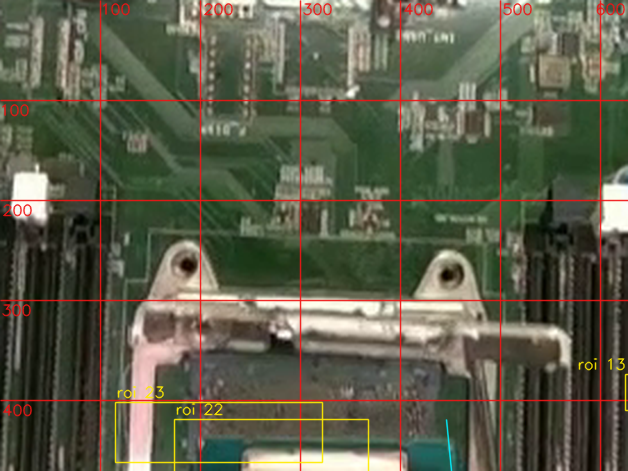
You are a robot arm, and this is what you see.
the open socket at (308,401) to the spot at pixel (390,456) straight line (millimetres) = 25
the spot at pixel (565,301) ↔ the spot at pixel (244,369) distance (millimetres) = 68
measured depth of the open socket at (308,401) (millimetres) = 179
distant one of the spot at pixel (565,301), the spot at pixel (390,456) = spot at pixel (565,301)
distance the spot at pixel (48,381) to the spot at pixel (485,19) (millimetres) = 120
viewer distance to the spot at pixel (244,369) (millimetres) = 178
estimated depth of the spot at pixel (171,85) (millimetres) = 191
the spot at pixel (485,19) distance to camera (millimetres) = 195
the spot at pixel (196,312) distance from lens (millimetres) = 183
